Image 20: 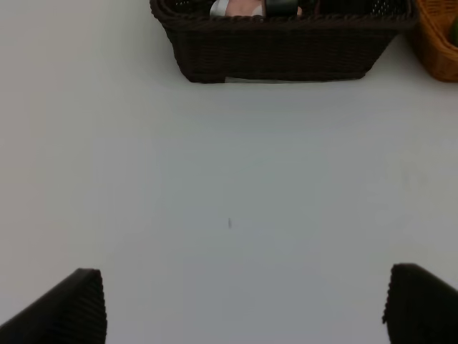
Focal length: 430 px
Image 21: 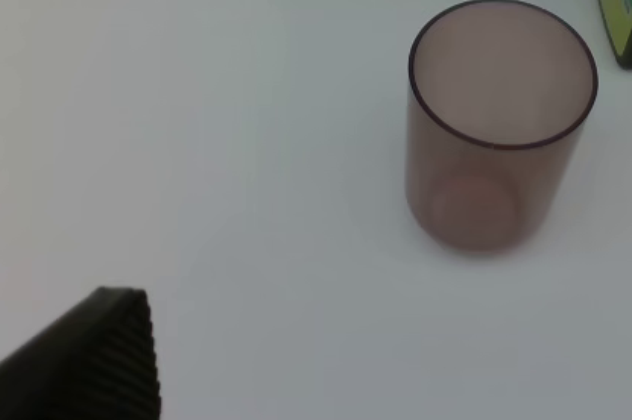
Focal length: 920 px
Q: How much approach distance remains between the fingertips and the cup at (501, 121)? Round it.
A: 0.26 m
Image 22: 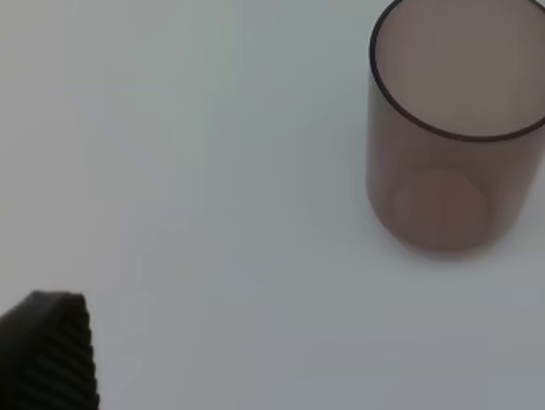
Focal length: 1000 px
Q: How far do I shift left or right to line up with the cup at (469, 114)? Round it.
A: Right: 0.03 m
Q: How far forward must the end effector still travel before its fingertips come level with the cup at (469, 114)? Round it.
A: 0.26 m
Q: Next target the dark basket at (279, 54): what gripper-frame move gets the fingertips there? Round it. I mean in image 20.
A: Right: 0.05 m, up: 0.00 m, forward: 0.43 m
